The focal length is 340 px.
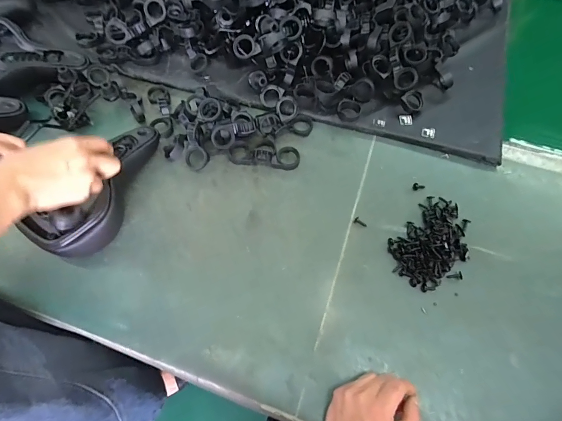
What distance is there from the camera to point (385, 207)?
21.78 inches

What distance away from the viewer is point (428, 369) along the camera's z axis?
0.454 meters

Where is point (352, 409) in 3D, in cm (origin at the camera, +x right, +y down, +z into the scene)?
(8.2, 22.9, 39.0)

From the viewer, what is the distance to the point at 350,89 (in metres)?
0.632

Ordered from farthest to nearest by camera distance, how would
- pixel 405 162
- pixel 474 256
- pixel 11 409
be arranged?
pixel 405 162 → pixel 474 256 → pixel 11 409

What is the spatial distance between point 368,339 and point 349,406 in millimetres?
97

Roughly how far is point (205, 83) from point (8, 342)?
1.730ft

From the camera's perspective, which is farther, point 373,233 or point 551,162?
point 551,162

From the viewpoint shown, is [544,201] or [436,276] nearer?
[436,276]

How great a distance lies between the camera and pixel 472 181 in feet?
1.846

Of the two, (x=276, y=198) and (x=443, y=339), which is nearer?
(x=443, y=339)

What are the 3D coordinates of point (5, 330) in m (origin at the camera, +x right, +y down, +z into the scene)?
(-0.387, 0.168, 0.476)

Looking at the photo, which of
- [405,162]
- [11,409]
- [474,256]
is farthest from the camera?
[405,162]

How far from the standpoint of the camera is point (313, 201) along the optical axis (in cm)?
56.8

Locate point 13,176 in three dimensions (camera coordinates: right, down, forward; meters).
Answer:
(-0.265, -0.034, 0.335)

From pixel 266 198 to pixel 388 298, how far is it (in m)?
0.245

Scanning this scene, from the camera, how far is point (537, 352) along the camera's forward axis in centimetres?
46.9

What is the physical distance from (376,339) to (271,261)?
0.184 metres

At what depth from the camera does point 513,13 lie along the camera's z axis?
4.486 feet

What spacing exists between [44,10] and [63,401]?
81.5 centimetres

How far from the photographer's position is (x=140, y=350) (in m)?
0.460

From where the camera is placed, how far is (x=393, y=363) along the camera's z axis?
1.486 feet

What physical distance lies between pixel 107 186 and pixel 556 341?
2.247 ft
